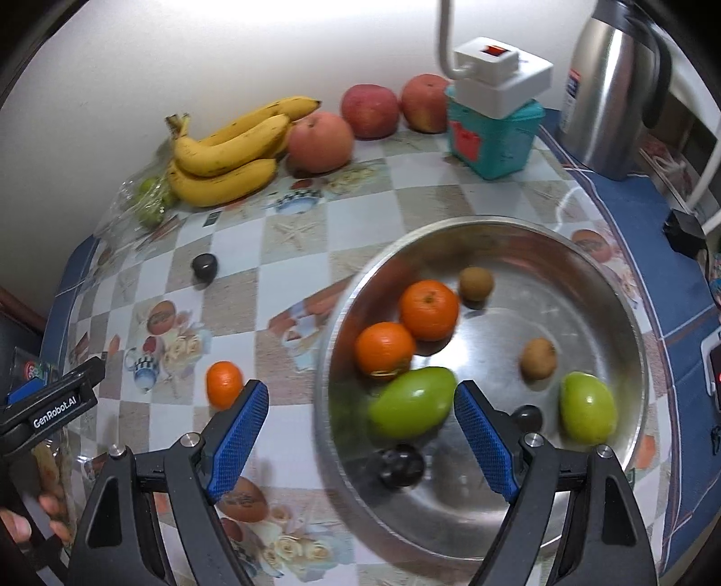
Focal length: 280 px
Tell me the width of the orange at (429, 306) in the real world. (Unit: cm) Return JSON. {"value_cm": 3.8}
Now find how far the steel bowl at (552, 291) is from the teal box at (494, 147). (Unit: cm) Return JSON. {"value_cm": 13.9}
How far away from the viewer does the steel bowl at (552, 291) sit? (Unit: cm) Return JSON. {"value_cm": 17.9}
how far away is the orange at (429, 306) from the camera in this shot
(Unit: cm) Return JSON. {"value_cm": 16.4}
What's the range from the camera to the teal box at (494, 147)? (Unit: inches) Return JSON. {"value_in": 7.9}
